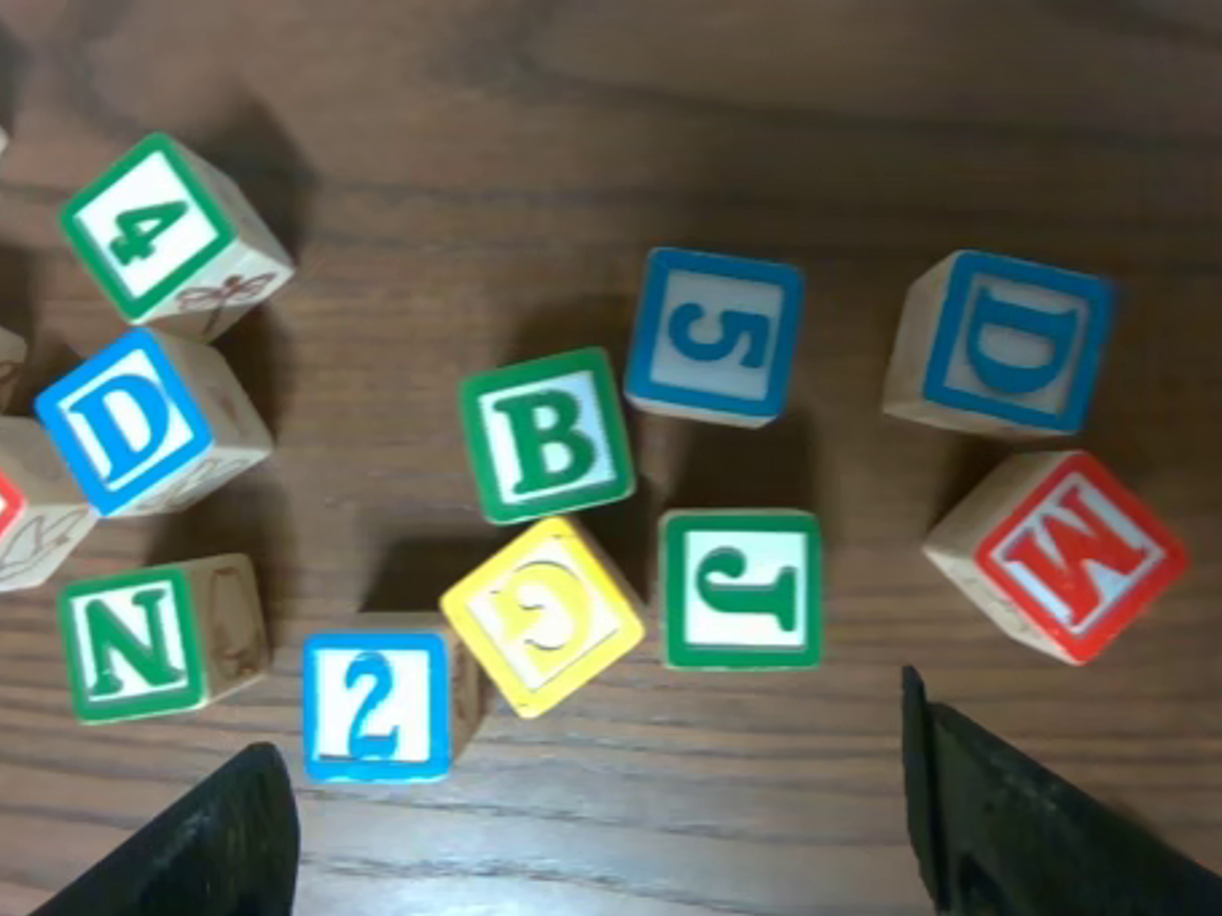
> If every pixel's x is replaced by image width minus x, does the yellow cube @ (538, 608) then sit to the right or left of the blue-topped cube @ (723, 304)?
right
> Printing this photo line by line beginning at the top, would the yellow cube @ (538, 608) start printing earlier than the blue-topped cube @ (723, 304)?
no
